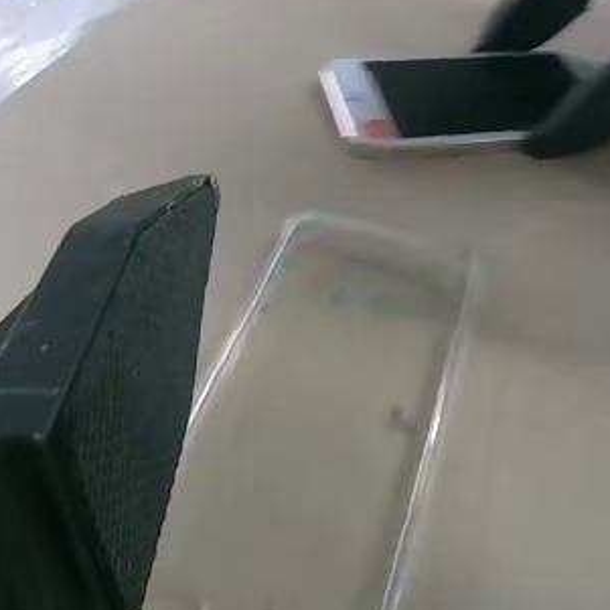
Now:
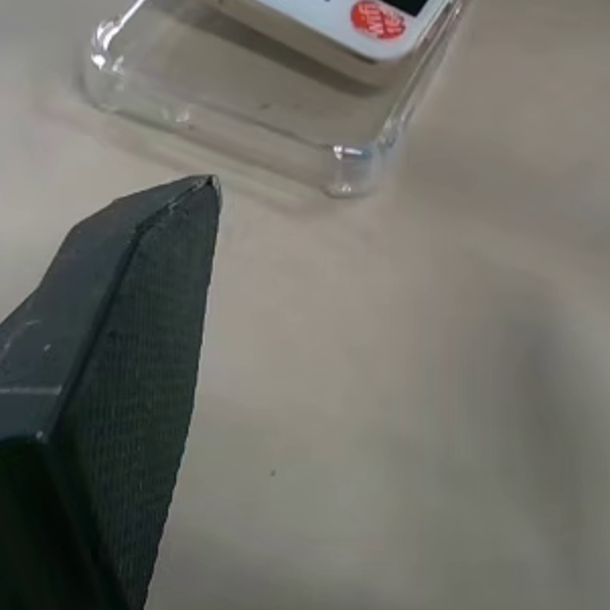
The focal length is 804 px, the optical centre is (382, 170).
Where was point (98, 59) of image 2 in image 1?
hidden
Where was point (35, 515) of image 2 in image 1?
on the gripper
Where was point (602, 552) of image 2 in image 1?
out of view
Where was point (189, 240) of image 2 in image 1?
on the gripper
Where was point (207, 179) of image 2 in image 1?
on the gripper
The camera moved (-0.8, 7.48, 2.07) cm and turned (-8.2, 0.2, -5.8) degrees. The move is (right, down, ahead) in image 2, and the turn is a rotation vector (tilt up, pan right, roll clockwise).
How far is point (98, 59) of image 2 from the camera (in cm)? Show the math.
Match in image 1: hidden, so can't triangulate
Estimated depth ≈ 14.4 cm
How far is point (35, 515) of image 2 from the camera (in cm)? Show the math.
Match in image 1: it moves with the camera, so can't triangulate
Estimated depth ≈ 5.9 cm
